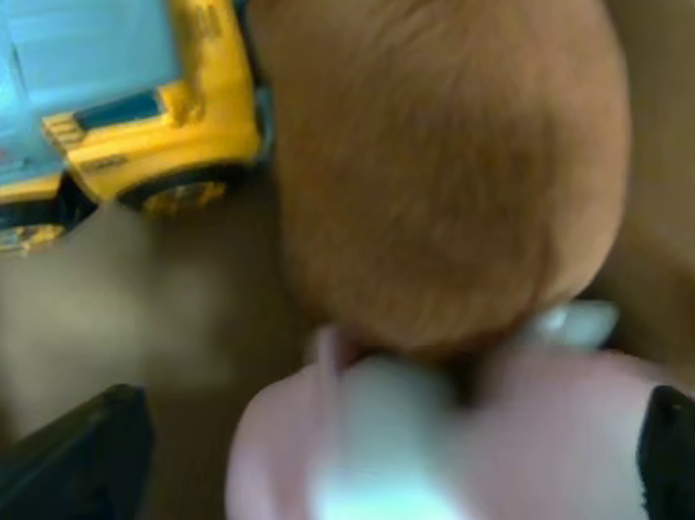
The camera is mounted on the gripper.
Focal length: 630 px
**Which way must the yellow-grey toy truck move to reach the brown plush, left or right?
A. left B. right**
B

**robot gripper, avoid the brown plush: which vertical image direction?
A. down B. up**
A

